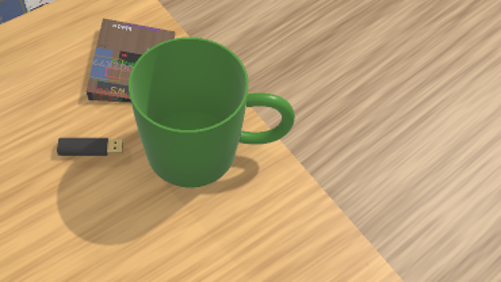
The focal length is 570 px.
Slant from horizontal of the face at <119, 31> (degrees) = 10
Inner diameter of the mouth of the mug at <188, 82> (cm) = 8.1
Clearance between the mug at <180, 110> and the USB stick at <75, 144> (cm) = 1.8
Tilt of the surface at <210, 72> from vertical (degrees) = 3
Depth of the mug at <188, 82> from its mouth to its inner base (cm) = 8.6
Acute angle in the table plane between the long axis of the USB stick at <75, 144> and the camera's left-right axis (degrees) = 3
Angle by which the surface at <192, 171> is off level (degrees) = 86
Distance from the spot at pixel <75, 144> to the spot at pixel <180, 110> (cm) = 9.3
